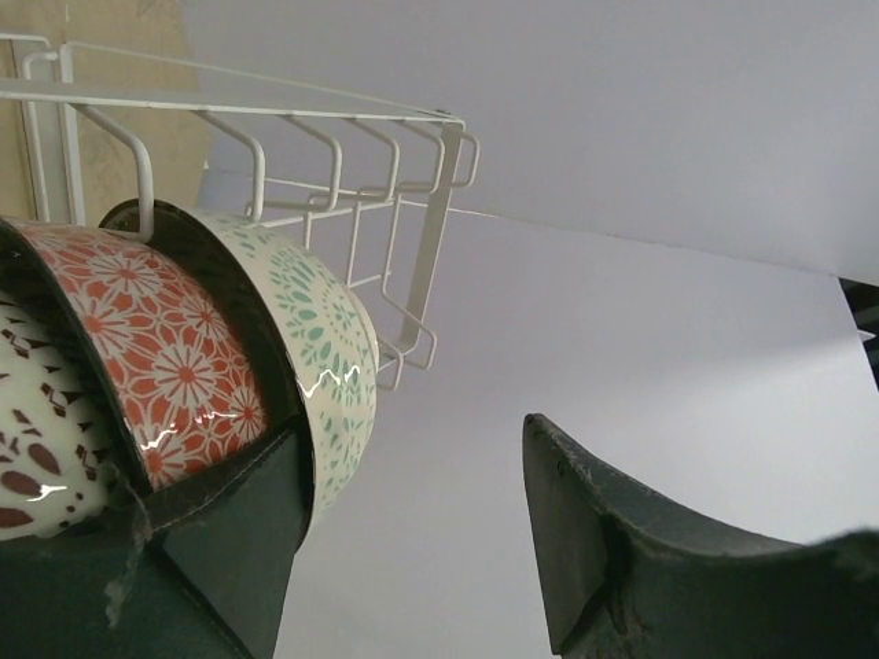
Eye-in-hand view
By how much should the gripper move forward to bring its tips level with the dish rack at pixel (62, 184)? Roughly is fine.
147 mm

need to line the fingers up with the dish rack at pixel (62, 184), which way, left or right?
left

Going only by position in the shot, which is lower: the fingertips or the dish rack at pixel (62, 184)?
the fingertips

